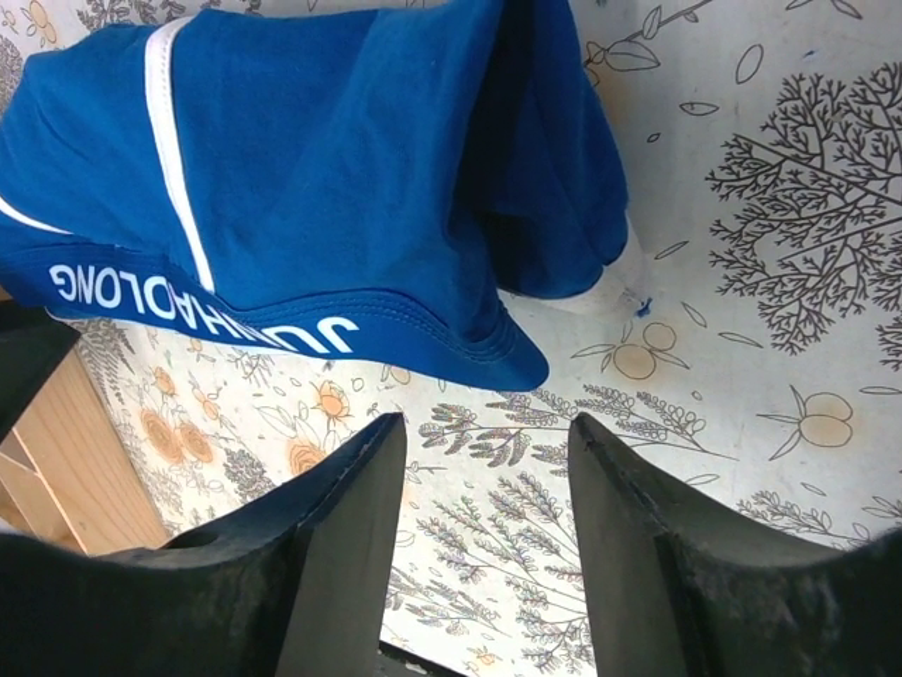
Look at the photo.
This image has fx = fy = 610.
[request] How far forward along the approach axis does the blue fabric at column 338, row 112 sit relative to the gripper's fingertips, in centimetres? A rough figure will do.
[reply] about 4 cm
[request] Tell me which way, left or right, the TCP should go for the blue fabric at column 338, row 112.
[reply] left
